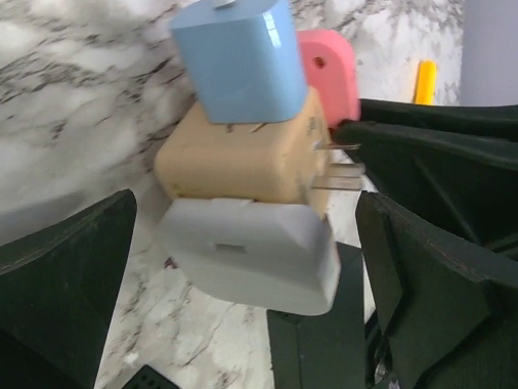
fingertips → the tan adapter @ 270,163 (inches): 0.8
